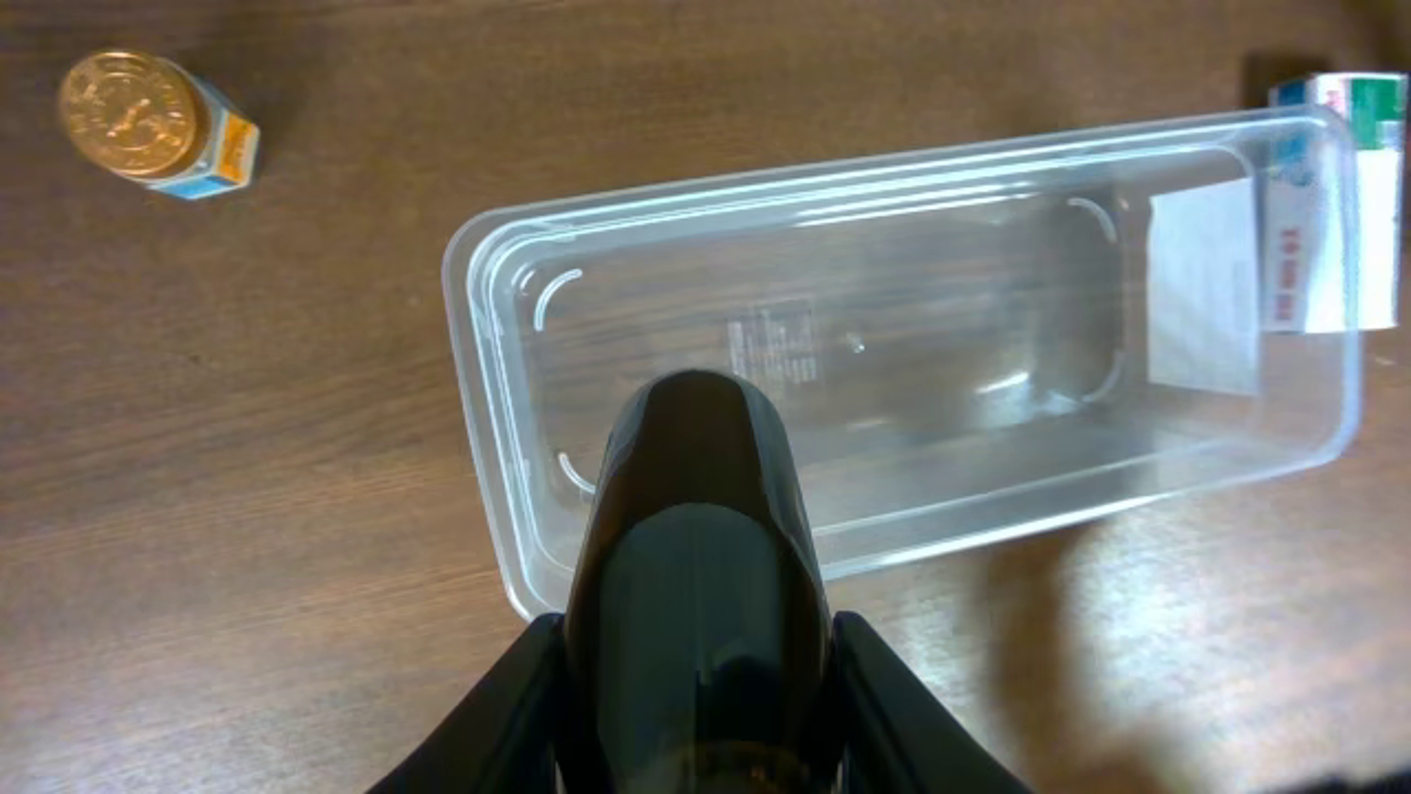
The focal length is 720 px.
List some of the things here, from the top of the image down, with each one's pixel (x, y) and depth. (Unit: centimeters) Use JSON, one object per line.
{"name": "small bottle with gold cap", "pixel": [137, 115], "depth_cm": 22.9}
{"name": "clear plastic container", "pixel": [982, 342], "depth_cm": 34.6}

